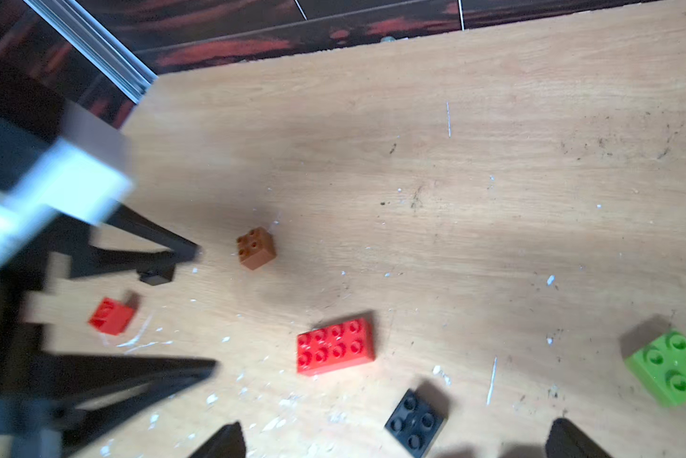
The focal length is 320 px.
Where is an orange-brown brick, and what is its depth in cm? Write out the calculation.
Position in the image: (254, 245)
Edges: (239, 257), (271, 239)
Apparent size = sqrt((271 - 239)^2 + (257 - 239)^2) = 37 px
Physical size: about 3.8 cm
Depth = focal length * physical size / apparent size = 320 * 3.8 / 37 = 32.9 cm
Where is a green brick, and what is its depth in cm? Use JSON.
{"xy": [670, 365], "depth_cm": 19.3}
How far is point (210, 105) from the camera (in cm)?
53.7
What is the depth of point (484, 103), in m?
0.352
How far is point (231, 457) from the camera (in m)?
0.090
